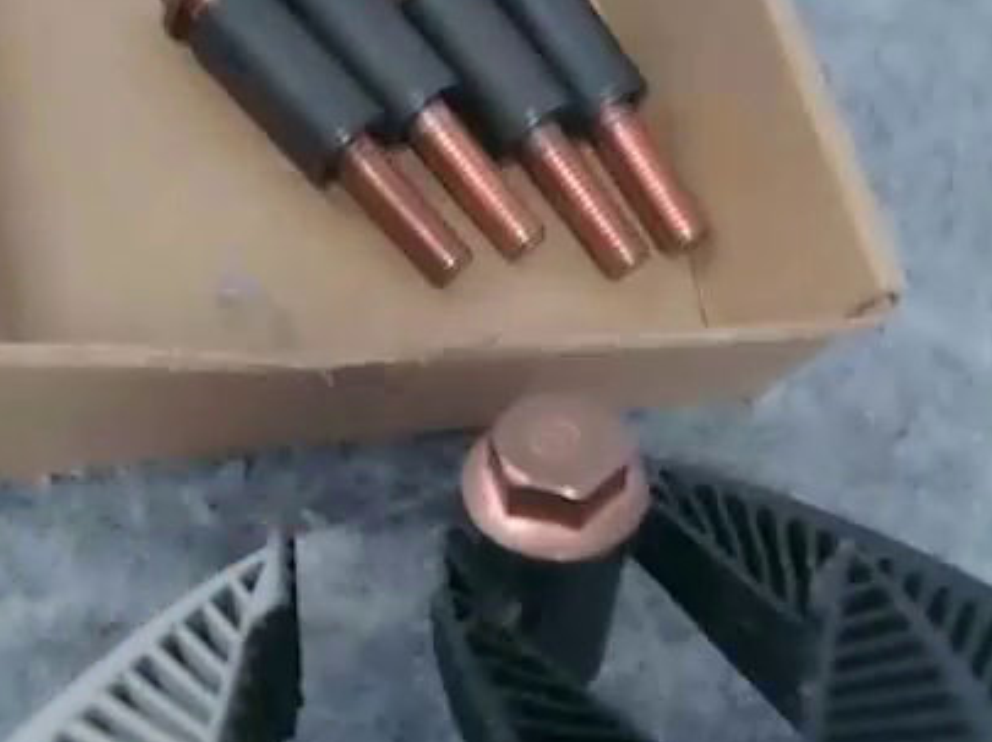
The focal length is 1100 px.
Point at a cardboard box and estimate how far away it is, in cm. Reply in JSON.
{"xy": [121, 285], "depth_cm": 18.7}
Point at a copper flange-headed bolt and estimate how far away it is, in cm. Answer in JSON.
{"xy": [224, 11], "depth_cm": 20.0}
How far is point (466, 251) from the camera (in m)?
0.206
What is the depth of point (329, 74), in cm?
20.0
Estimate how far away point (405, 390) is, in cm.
17.0
